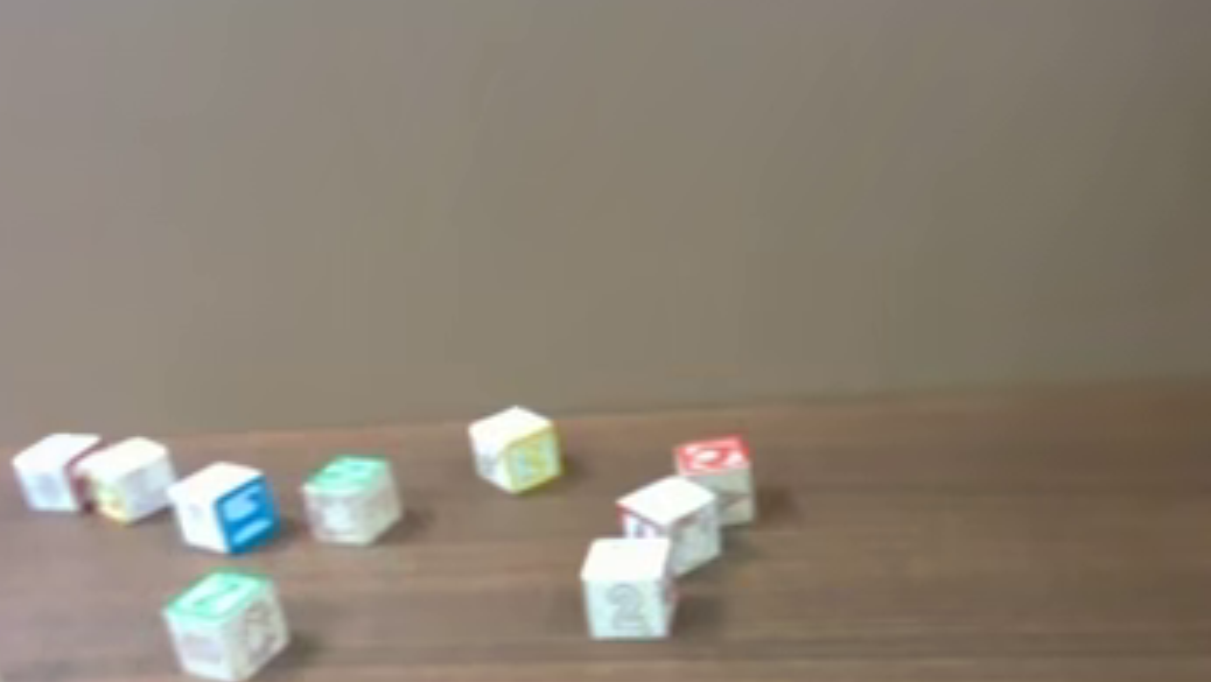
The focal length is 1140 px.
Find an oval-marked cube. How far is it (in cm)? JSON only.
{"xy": [225, 627], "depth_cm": 42.6}
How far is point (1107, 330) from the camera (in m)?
0.611
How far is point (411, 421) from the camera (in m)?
0.647
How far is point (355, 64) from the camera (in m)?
0.569
